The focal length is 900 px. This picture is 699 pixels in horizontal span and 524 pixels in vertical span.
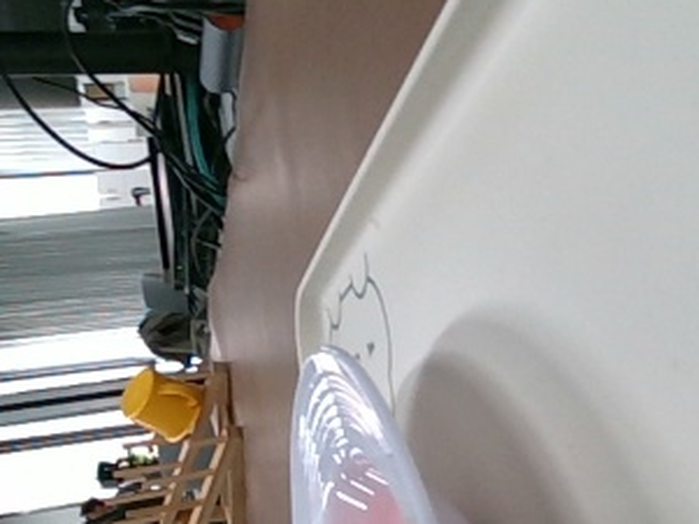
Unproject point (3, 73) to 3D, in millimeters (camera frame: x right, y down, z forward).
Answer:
(-309, -168, 867)

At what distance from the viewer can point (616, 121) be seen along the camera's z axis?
153 mm

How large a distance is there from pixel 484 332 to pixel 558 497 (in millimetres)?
51

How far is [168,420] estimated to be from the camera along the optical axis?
1060mm

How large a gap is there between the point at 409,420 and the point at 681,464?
16.3 centimetres

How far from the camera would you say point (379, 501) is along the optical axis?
0.267m

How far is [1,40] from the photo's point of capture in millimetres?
871

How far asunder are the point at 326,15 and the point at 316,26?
0.076 feet

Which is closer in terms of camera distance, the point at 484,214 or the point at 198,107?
the point at 484,214

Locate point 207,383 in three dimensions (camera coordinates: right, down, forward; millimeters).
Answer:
(-164, 145, 1072)

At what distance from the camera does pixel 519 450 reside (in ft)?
0.679

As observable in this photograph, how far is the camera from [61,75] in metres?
0.886

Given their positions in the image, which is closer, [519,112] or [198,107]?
[519,112]

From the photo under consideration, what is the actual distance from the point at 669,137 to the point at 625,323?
34 mm

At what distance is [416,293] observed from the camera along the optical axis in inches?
11.00

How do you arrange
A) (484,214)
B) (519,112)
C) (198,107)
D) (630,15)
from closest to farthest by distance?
(630,15)
(519,112)
(484,214)
(198,107)

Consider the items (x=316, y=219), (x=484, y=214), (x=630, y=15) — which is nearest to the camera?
(x=630, y=15)

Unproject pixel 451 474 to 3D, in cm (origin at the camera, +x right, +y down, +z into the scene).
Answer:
(3.0, 6.3, 25.9)

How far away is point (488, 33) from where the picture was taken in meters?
0.201

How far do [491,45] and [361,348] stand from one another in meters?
0.179

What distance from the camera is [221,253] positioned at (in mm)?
997

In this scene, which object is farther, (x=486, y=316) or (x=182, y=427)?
(x=182, y=427)

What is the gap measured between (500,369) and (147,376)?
2.913 feet
